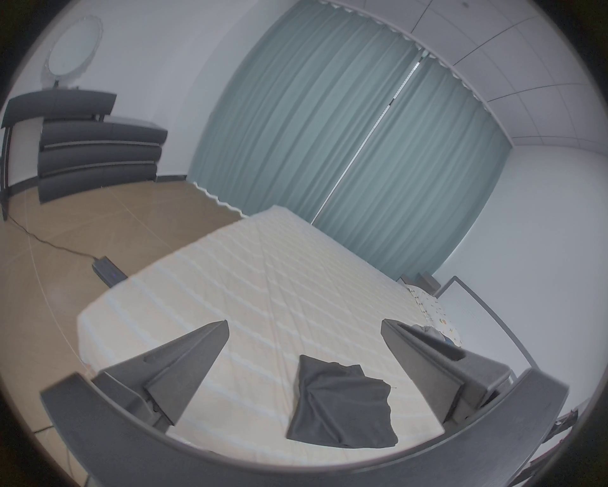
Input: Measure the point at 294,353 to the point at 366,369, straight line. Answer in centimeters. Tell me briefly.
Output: Roughly 26.6 cm in a straight line.
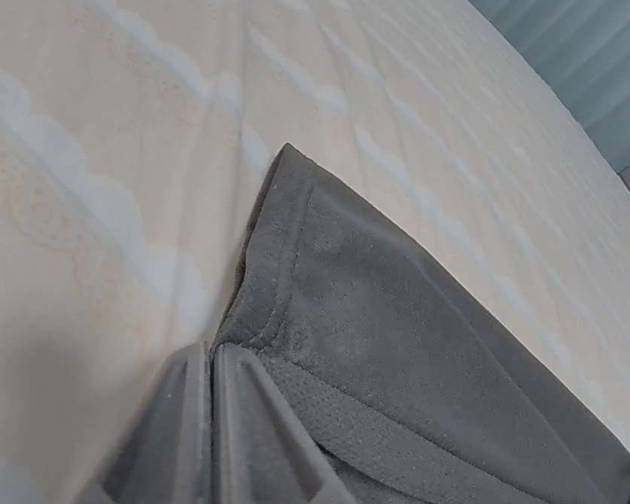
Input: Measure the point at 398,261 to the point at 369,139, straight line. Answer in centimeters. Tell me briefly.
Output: Roughly 8.5 cm in a straight line.
